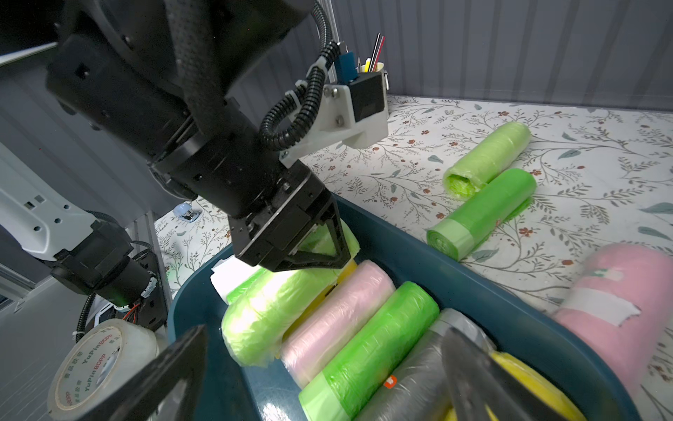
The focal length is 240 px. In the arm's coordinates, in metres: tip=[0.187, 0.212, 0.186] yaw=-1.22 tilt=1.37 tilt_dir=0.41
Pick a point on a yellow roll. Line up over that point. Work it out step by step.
Yellow roll: at (536, 383)
Spot straight below the gripper: below the image
Gap right in the image: about 0.111 m
Gap up in the image: about 0.014 m
Image right, in the arm's axes = (cos(yaw), sin(yaw)) = (cos(-1.22), sin(-1.22)) = (0.344, -0.939)
Image up, in the arm's axes = (-sin(yaw), cos(yaw)) = (0.939, 0.344)
Move = gap right * image right + gap up * image up = 0.111 * (0.344, -0.939) + 0.014 * (0.939, 0.344) = (0.051, -0.099) m
New position = tip + move = (0.187, 0.212) + (0.051, -0.099) = (0.238, 0.113) m
Distance to move = sqrt(0.051^2 + (-0.099)^2) = 0.111 m
Lined up before the move (within 0.02 m)? 0.111 >= 0.02, so no
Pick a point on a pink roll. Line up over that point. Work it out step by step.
Pink roll: at (361, 294)
Spot straight below the gripper: below the image
Gap right in the image: about 0.001 m
Gap up in the image: about 0.092 m
Image right, in the arm's axes = (cos(yaw), sin(yaw)) = (cos(-1.22), sin(-1.22)) = (0.344, -0.939)
Image up, in the arm's axes = (-sin(yaw), cos(yaw)) = (0.939, 0.344)
Move = gap right * image right + gap up * image up = 0.001 * (0.344, -0.939) + 0.092 * (0.939, 0.344) = (0.087, 0.031) m
New position = tip + move = (0.187, 0.212) + (0.087, 0.031) = (0.274, 0.243) m
Distance to move = sqrt(0.087^2 + 0.031^2) = 0.092 m
Lined up before the move (within 0.02 m)? 0.092 >= 0.02, so no
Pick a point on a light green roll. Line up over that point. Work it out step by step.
Light green roll: at (498, 149)
Spot straight below the gripper: below the image
Gap right in the image: about 0.218 m
Gap up in the image: about 0.264 m
Image right, in the arm's axes = (cos(yaw), sin(yaw)) = (cos(-1.22), sin(-1.22)) = (0.344, -0.939)
Image up, in the arm's axes = (-sin(yaw), cos(yaw)) = (0.939, 0.344)
Move = gap right * image right + gap up * image up = 0.218 * (0.344, -0.939) + 0.264 * (0.939, 0.344) = (0.323, -0.114) m
New position = tip + move = (0.187, 0.212) + (0.323, -0.114) = (0.510, 0.098) m
Distance to move = sqrt(0.323^2 + (-0.114)^2) = 0.343 m
Lined up before the move (within 0.02 m)? 0.343 >= 0.02, so no
